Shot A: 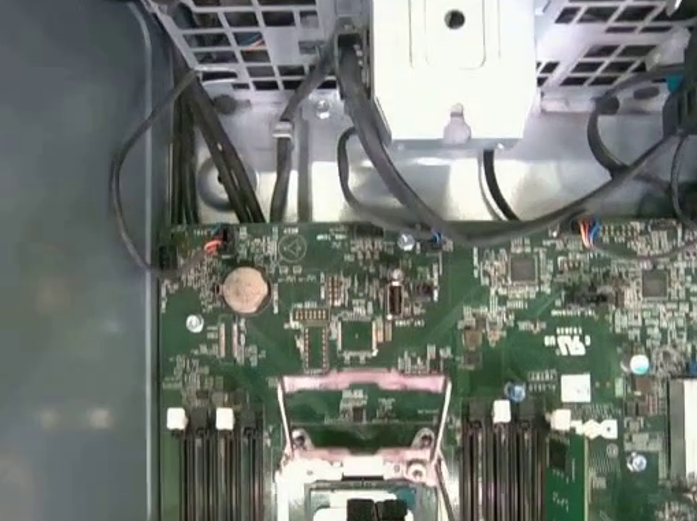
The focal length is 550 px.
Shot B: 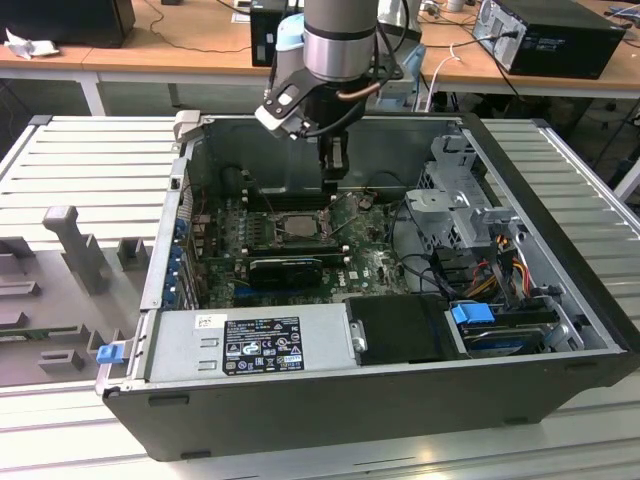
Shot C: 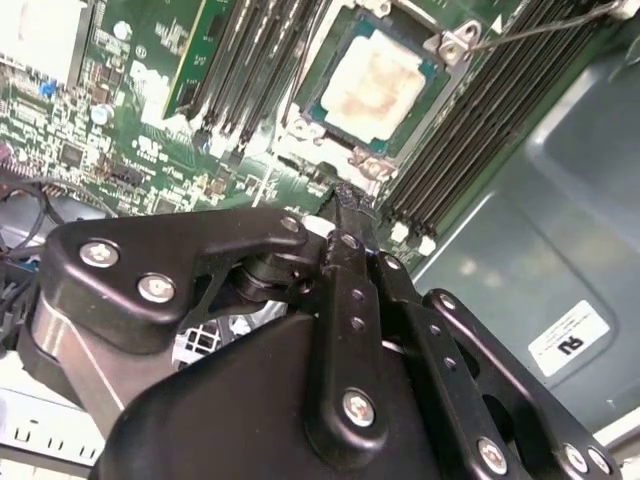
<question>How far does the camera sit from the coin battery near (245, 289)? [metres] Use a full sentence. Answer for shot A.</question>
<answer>The estimated depth of the coin battery near (245, 289) from the camera is 0.236 m.</answer>
